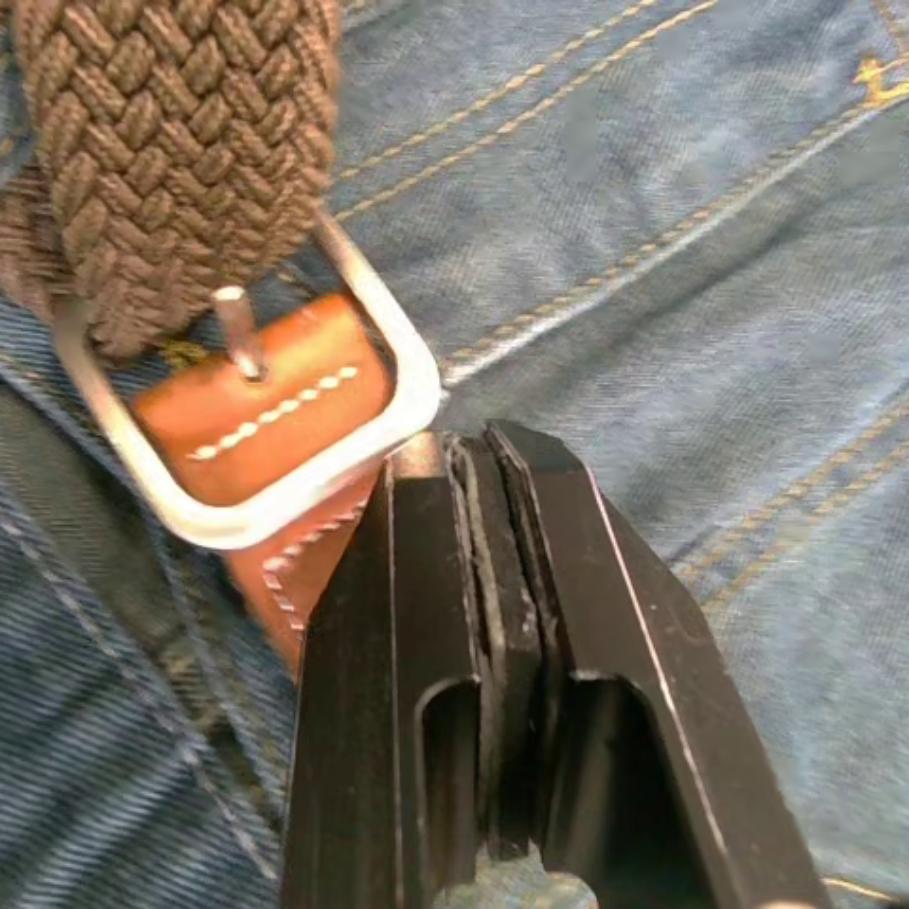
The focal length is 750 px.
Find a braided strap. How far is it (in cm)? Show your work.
Pixel: (184, 112)
Endpoints: (48, 178), (328, 178)
Size in the image = 328 - 48 = 280 px
Real size: about 3.1 cm
Distance = focal length * real size / size in the image = 750 * 3.1 / 280 = 8.3 cm
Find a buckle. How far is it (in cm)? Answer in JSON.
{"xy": [249, 521], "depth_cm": 9.6}
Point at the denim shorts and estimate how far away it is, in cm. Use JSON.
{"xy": [694, 237], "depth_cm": 13.9}
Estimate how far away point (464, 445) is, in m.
0.095
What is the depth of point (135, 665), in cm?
9.9
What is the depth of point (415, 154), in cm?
13.0
